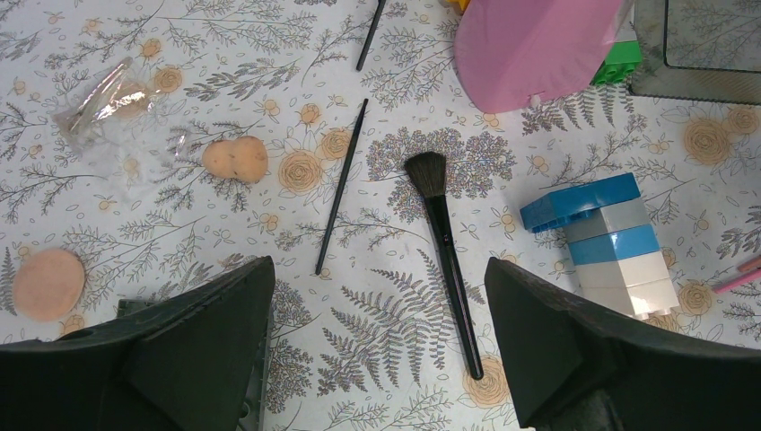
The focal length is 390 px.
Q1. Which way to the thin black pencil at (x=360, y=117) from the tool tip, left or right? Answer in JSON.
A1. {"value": "left"}

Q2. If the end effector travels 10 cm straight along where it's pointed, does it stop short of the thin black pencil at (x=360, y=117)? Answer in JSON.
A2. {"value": true}

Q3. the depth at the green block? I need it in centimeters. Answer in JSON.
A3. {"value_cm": 32.5}

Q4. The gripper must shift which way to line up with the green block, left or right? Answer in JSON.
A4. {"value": "right"}

